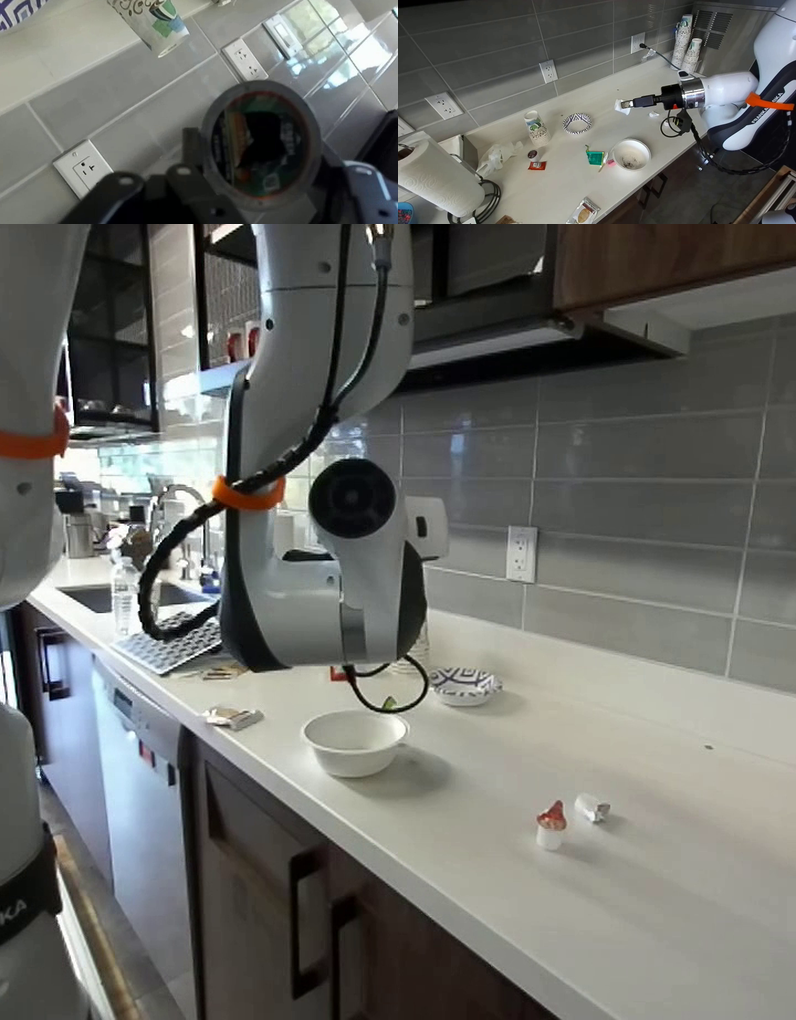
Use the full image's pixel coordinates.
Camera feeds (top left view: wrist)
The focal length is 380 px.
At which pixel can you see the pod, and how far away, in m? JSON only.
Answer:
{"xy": [264, 144], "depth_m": 0.152}

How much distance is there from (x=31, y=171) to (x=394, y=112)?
2.712 feet

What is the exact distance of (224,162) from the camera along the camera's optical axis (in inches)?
5.96

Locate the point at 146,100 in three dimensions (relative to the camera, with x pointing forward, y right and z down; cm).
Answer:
(63.3, -8.9, -1.9)

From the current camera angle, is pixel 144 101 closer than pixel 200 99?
Yes

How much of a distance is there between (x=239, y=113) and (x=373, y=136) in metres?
0.831

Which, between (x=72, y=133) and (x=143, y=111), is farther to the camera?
(x=143, y=111)

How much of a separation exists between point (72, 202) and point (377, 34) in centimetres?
92.9

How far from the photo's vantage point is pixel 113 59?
626 mm

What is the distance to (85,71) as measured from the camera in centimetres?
59.5

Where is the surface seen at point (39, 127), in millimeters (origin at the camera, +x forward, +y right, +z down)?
(534, -231, 22)

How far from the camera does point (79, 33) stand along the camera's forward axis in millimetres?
611

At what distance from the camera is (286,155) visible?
14.9 cm

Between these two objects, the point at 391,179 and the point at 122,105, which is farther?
the point at 391,179

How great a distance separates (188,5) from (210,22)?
56mm

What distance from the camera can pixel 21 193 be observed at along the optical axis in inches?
19.57

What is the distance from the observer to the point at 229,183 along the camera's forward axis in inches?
5.87

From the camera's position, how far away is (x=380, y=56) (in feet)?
3.427
